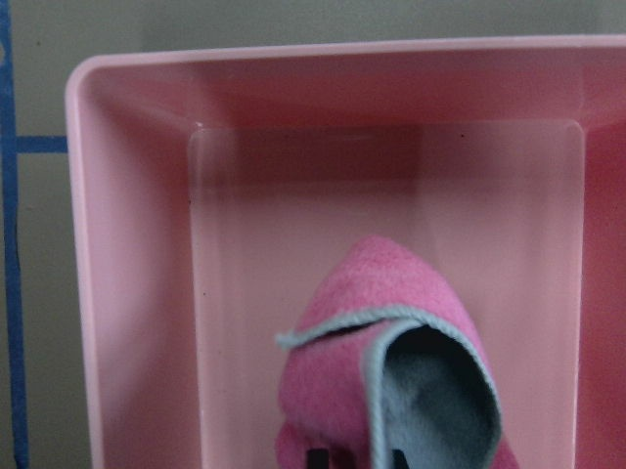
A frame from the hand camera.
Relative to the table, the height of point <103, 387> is 4 inches.
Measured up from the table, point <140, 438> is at 3 inches.
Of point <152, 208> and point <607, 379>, point <152, 208> is higher.
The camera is 10 inches above the table.
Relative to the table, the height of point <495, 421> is 4 inches.
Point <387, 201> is 0 inches above the table.
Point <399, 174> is 0 inches above the table.
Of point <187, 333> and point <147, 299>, point <187, 333> is lower.
